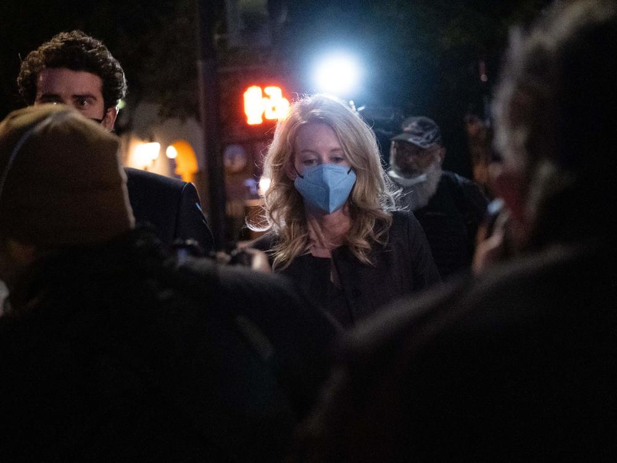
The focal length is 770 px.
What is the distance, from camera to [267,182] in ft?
14.0

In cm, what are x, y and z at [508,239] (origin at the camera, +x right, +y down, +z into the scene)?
(37, 1, 141)

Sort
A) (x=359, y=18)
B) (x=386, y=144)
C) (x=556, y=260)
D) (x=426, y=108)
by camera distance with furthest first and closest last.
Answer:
(x=426, y=108) > (x=359, y=18) > (x=386, y=144) > (x=556, y=260)

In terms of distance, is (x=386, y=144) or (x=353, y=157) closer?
(x=353, y=157)

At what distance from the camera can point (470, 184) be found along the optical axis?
6.20 m

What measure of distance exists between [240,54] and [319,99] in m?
18.4

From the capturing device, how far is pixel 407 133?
6.67m

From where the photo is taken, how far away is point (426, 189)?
6074 millimetres

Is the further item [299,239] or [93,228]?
[299,239]

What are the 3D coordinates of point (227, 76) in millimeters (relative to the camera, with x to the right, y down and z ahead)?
(-1048, -2012, 10000)

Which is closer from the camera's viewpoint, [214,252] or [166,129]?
[214,252]

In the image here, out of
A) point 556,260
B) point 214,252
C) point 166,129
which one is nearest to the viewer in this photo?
point 556,260

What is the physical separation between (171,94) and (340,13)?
1662 centimetres

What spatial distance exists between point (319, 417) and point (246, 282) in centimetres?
52

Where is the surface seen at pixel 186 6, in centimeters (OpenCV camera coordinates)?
(-400, -735, 2511)

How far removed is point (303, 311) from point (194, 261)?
0.92 ft

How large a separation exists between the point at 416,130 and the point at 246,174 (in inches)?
1062

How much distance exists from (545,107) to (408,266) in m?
2.33

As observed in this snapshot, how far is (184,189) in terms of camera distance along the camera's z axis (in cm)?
347

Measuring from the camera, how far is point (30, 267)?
1.70 meters

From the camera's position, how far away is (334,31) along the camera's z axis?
10.9m

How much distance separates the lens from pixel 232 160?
33125 millimetres

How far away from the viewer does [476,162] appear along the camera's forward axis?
1005 inches
